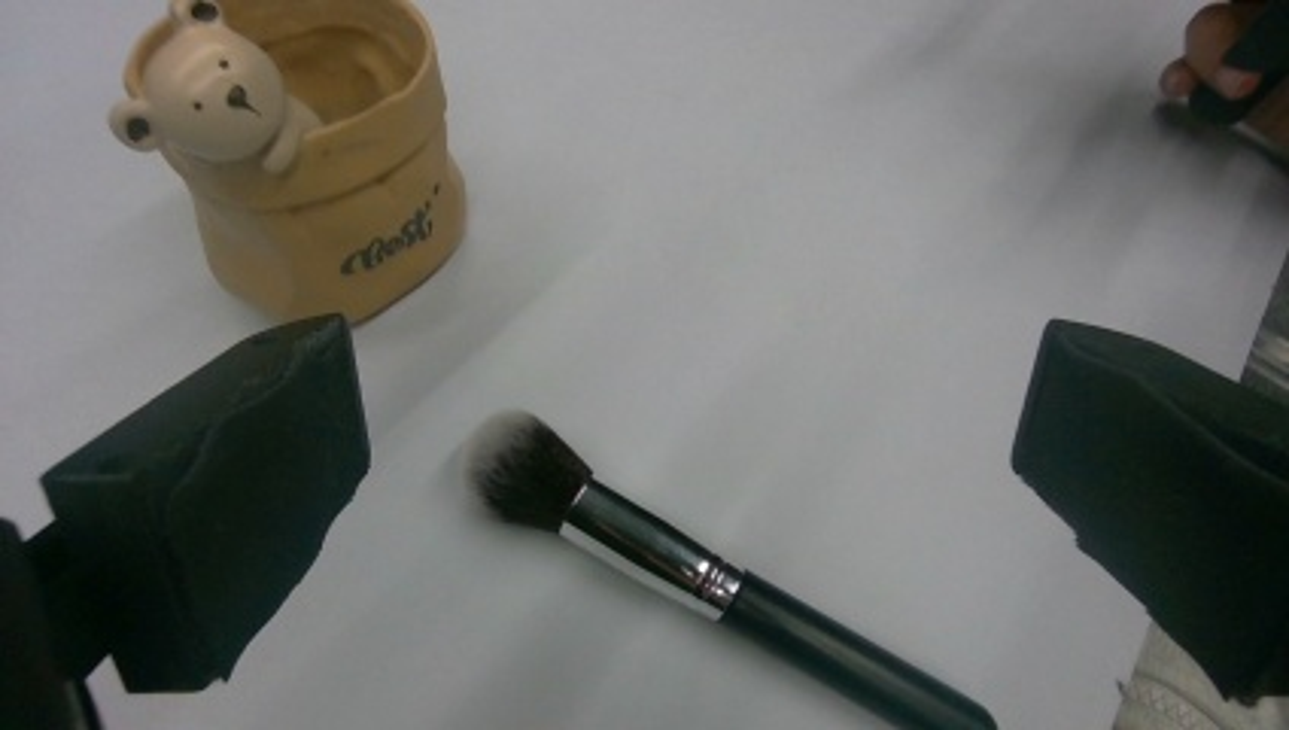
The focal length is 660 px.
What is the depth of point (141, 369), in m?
0.207
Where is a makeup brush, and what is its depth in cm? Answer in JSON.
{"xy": [524, 472], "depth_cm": 18.3}
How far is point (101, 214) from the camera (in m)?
0.232
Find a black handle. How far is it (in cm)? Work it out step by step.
Pixel: (843, 661)
Endpoints: (846, 693), (873, 646)
Apparent span = √((873 − 846)² + (693 − 646)²) = 54 px
Physical span ≈ 1.5 cm
Distance from the camera = focal length × physical span ÷ apparent span = 660 × 1.5 ÷ 54 = 18.3 cm
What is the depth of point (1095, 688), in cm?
19.2
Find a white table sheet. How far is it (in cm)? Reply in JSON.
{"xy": [807, 190], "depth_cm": 27.8}
